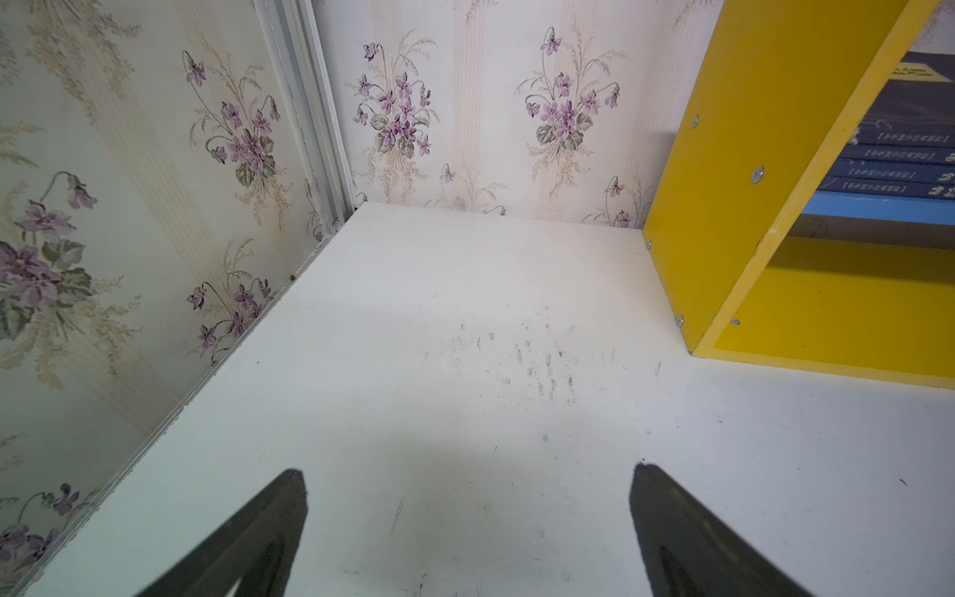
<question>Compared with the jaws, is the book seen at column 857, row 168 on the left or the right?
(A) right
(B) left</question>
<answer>A</answer>
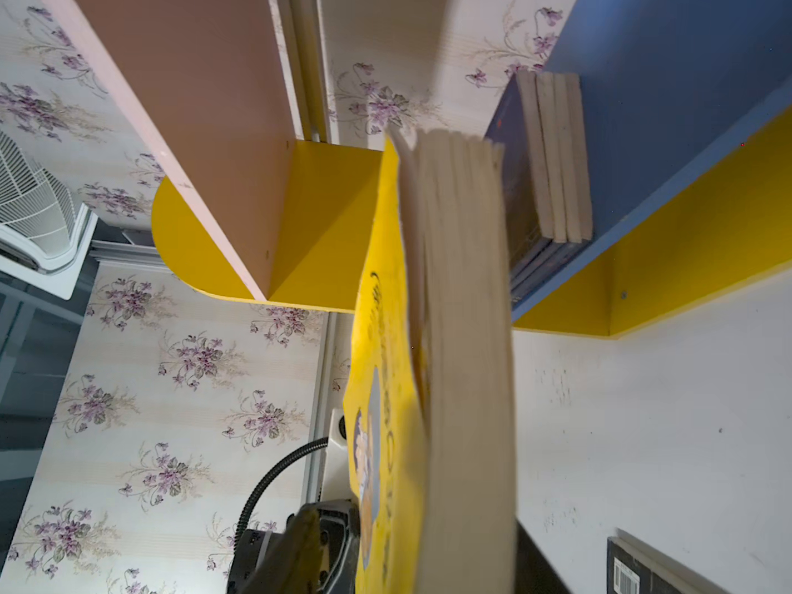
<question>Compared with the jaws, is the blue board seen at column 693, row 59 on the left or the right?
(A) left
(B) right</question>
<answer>B</answer>
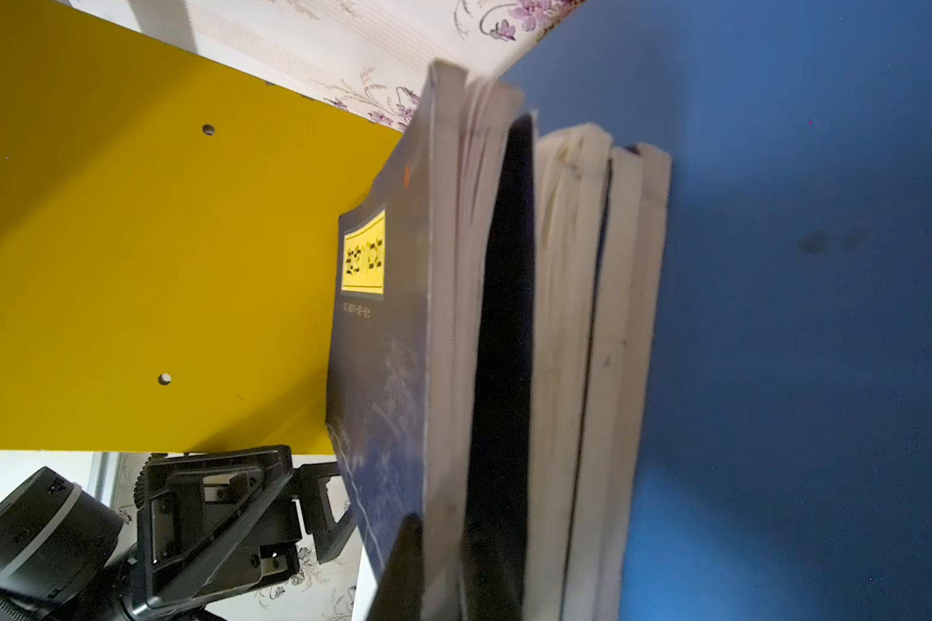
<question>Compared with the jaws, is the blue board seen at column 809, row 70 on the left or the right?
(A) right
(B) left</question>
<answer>A</answer>
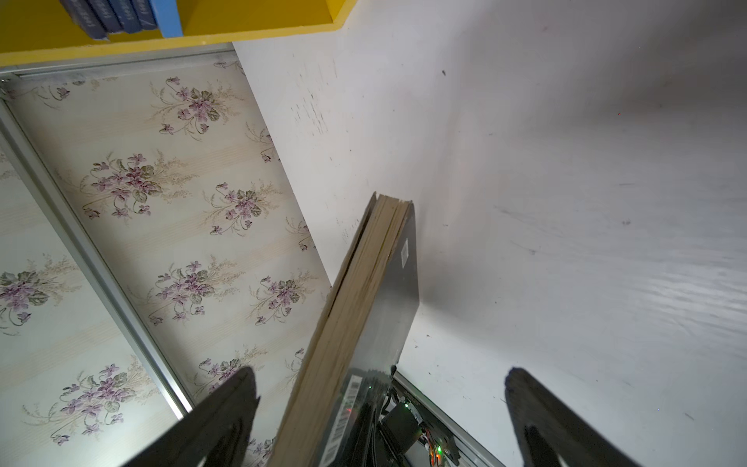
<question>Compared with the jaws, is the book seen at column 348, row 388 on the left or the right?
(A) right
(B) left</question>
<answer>B</answer>
